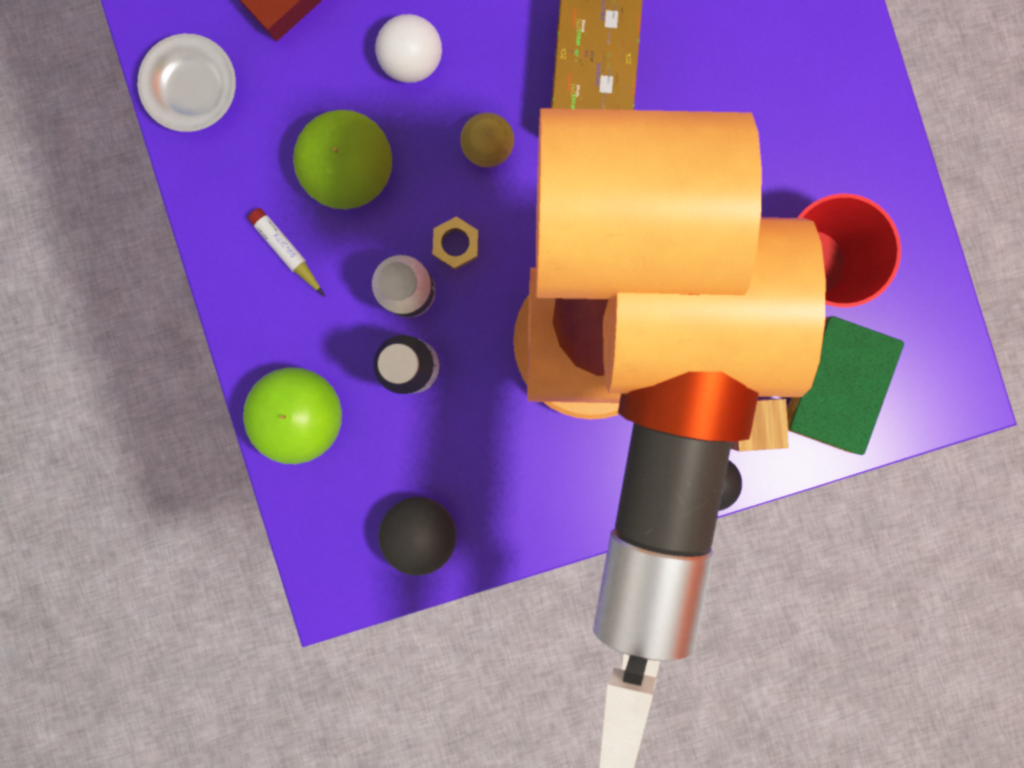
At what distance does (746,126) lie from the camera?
2.074ft

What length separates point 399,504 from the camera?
3.408 feet

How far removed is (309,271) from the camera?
1.072m

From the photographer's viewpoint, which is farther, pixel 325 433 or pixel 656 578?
pixel 325 433

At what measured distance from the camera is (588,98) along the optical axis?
3.317 ft

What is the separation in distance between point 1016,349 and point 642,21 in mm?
1214

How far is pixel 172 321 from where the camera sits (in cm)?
202.6

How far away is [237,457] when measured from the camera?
2.026m

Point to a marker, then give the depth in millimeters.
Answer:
(283, 247), 1067 millimeters

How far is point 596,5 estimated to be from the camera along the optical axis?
101.1cm

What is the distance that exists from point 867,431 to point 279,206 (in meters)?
0.545

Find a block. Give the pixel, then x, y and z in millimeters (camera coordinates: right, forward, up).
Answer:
(767, 428), at (216, 1041, -38)

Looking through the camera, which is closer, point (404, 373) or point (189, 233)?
point (404, 373)

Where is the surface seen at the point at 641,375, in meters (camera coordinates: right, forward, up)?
(0.071, 0.677, 0.005)

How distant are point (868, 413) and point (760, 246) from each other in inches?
16.84

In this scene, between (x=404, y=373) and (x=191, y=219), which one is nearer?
(x=404, y=373)

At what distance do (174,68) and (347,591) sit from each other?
484mm

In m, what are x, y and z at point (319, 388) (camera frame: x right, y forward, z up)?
(-0.160, 1.023, -0.004)

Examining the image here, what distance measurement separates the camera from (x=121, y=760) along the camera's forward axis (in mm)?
2027
